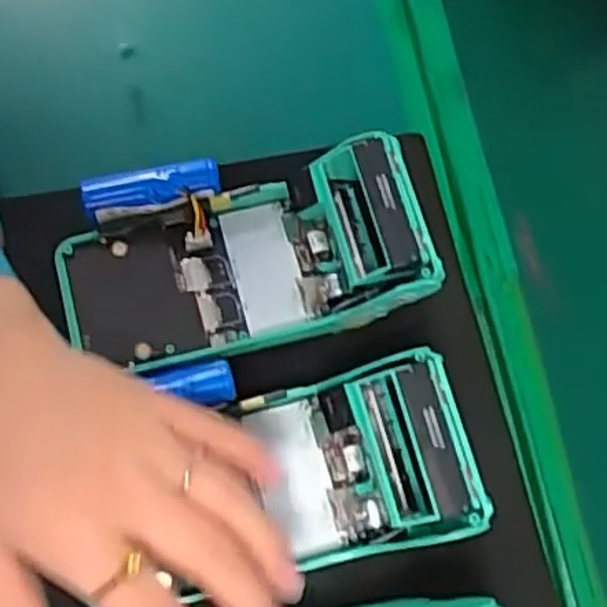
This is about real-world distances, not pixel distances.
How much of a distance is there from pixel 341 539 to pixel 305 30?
0.359 metres

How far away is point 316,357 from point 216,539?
130 millimetres

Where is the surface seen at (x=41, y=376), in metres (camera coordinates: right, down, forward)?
(-0.100, 0.028, 0.298)

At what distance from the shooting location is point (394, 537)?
0.341m

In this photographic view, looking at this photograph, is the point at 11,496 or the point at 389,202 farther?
the point at 389,202

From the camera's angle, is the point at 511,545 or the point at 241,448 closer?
the point at 241,448

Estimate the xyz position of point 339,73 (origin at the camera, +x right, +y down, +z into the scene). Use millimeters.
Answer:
(27, -168, 573)

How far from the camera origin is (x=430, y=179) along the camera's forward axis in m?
0.419

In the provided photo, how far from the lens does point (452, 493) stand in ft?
1.059

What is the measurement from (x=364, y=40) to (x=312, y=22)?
0.130 ft

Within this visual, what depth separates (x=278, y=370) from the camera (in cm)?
39.9

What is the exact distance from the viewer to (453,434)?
32.8cm

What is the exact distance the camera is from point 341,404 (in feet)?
1.139

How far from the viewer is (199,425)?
1.011ft

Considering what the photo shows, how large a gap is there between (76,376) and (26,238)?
103 mm

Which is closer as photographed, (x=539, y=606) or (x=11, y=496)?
(x=11, y=496)

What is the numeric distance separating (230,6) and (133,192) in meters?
0.244

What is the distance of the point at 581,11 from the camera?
0.462 m

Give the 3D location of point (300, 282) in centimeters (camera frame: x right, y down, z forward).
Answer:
(-0.2, -1.1, 39.1)

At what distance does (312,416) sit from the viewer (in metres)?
0.377

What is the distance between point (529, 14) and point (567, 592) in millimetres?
313
